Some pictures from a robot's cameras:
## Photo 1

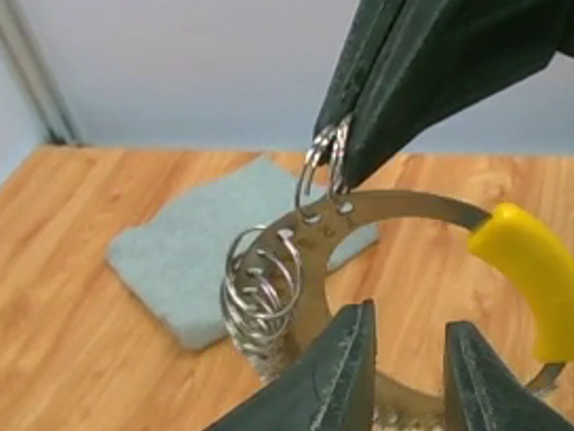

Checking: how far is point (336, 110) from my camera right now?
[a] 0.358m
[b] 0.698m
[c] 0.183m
c
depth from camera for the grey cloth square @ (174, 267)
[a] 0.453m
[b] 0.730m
b
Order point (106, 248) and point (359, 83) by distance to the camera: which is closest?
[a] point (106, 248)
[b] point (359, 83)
b
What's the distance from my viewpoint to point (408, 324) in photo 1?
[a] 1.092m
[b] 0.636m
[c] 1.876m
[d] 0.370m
b
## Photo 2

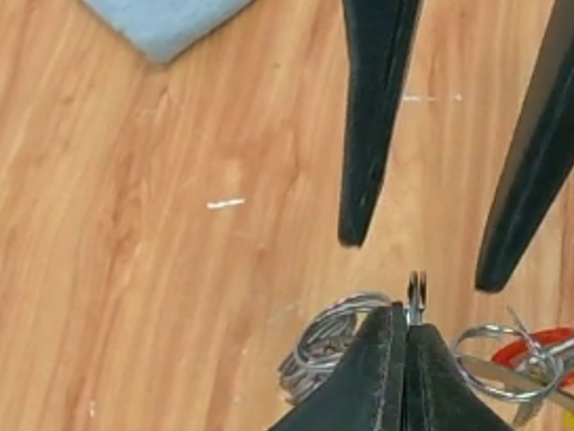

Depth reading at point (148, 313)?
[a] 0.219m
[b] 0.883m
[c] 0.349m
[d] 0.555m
d
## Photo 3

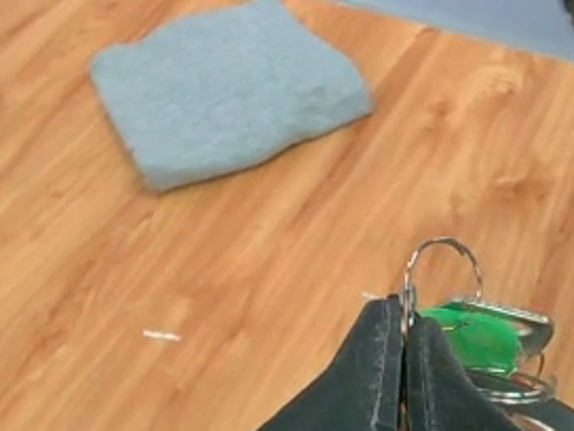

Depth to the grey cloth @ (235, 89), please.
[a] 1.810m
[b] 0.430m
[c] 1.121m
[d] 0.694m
d
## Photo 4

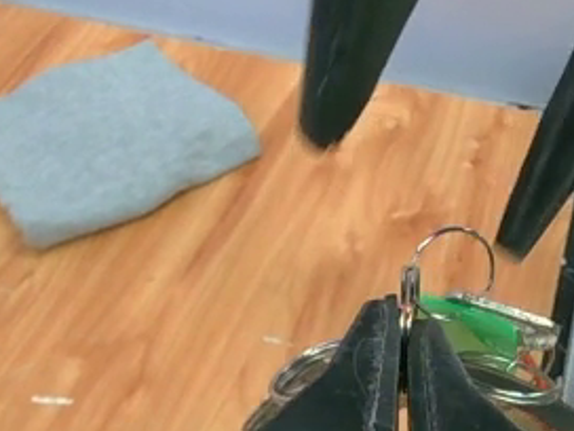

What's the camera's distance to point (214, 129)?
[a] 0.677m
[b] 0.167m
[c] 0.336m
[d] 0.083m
a
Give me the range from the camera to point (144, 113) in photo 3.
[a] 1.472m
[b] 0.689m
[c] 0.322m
b
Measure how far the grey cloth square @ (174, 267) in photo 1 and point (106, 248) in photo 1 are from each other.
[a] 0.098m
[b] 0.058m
a
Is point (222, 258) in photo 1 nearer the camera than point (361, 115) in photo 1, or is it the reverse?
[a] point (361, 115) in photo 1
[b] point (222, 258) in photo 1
a
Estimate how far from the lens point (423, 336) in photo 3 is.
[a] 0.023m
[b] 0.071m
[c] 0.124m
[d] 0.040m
c
